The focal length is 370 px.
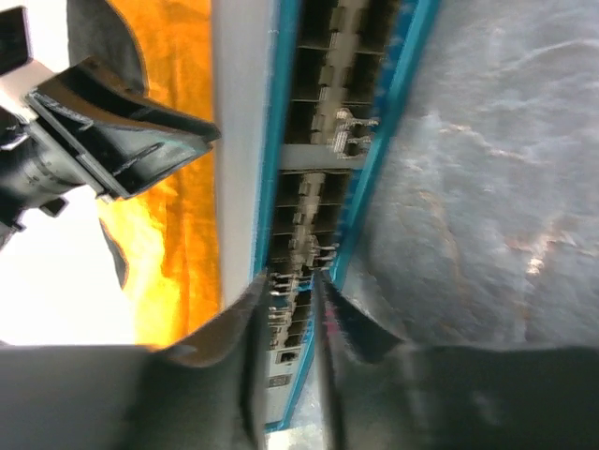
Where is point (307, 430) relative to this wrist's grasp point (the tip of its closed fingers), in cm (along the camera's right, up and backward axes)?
(0.8, -11.7, -9.6)

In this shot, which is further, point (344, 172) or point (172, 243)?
point (172, 243)

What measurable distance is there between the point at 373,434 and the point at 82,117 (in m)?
0.29

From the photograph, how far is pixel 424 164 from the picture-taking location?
0.336 feet

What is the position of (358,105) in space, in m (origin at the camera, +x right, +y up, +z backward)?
(0.018, 0.035, -0.107)

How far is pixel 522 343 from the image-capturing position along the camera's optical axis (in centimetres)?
7.3

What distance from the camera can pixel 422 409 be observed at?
3.8 cm

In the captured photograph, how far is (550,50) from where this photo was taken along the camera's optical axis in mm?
64

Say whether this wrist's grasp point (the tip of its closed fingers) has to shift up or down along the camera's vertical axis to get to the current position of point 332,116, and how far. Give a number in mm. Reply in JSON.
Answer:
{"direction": "up", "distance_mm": 53}

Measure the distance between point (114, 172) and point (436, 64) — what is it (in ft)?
0.88

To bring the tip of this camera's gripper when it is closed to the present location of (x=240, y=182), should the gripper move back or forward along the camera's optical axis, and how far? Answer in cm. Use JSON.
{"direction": "forward", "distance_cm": 13.9}

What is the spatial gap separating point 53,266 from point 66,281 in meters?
0.04

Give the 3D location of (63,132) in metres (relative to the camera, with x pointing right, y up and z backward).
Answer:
(-0.175, 0.070, -0.271)

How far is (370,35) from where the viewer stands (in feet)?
0.31

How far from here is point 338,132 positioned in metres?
0.11

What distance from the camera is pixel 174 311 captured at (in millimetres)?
482

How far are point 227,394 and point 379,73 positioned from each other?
0.291ft

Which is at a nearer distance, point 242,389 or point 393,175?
point 242,389

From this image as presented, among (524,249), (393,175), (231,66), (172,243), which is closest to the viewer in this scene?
(524,249)

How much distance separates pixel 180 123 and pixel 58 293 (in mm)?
722

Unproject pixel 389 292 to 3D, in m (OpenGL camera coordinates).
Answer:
(0.032, -0.023, -0.126)

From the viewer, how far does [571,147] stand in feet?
0.20

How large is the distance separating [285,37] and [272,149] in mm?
31

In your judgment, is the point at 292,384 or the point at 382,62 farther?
the point at 292,384

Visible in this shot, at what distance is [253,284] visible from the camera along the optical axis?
0.410 feet

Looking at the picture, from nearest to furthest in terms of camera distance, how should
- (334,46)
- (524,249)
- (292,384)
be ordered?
(524,249), (334,46), (292,384)

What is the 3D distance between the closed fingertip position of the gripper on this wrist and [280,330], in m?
0.05
